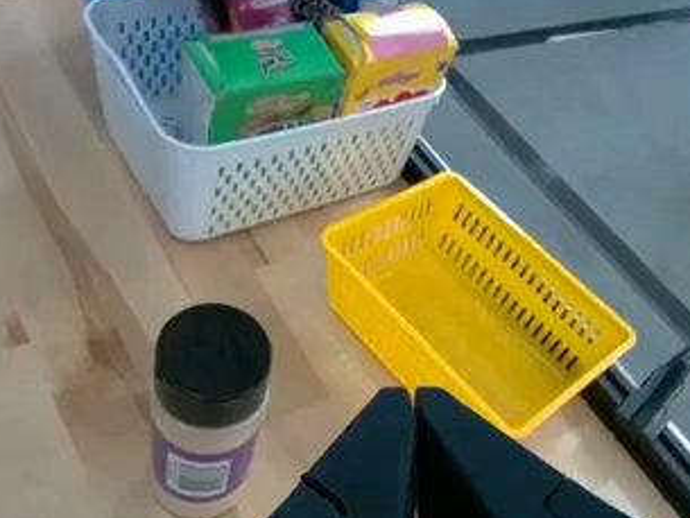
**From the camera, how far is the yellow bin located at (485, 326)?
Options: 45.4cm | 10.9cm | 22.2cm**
45.4cm

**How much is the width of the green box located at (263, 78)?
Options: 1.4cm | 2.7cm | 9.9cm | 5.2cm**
5.2cm

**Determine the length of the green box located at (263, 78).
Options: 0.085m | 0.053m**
0.085m

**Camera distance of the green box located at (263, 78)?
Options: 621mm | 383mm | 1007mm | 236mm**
383mm

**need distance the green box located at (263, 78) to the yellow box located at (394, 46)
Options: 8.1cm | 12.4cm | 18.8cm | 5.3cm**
8.1cm

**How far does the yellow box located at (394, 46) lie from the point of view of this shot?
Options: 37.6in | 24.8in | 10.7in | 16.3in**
16.3in

